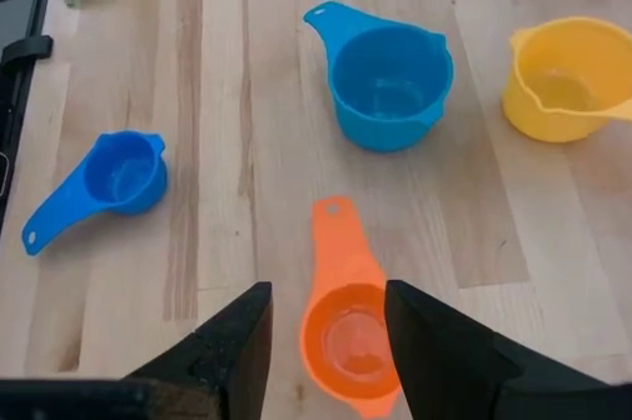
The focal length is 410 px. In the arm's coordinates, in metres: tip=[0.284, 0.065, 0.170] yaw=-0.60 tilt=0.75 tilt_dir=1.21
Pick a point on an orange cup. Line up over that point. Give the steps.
Orange cup: pixel (348, 320)
Going straight down, the gripper lands at: (361, 347)
Gap right in the image ≈ -0.008 m
Gap up in the image ≈ 0.017 m
Image right, in the arm's axes = (cos(yaw), sin(yaw)) = (cos(-0.60), sin(-0.60)) = (0.825, -0.565)
Image up, in the arm's axes = (-sin(yaw), cos(yaw)) = (0.565, 0.825)
Move = gap right × image right + gap up × image up = -0.008 × (0.825, -0.565) + 0.017 × (0.565, 0.825) = (0.003, 0.019) m
New position = tip + move = (0.284, 0.065) + (0.003, 0.019) = (0.287, 0.084) m
Length of the move = √(0.003² + 0.019²) = 0.019 m
Already lined up (within 0.02 m)? 0.019 < 0.02, so yes
